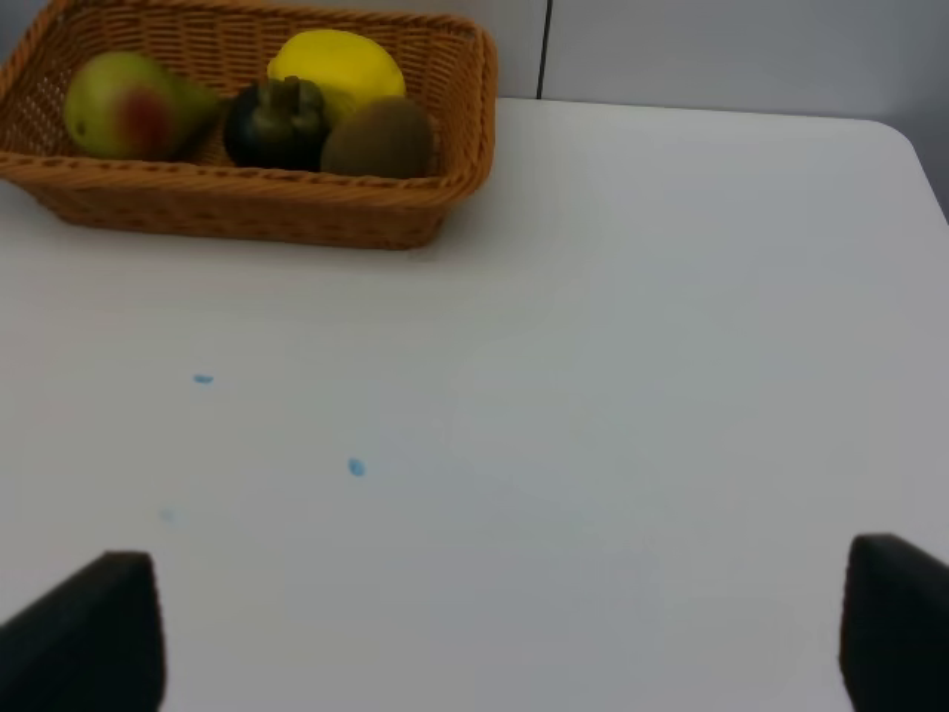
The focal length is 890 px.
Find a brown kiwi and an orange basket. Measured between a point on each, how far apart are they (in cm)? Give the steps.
Brown kiwi: at (387, 140), depth ≈ 55.7 cm
Orange basket: at (218, 43), depth ≈ 64.7 cm
Gap in the image plane ≈ 15.8 cm
Depth gap = 64.7 − 55.7 = 9.0 cm
Straight-line distance = √(gap in the image plane² + depth gap²) = √(15.8² + 9.0²) = 18.2 cm
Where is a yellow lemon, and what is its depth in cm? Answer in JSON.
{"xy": [353, 73], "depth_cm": 59.6}
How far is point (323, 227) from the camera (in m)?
0.564
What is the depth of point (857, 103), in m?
0.712
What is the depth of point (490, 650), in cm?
40.5
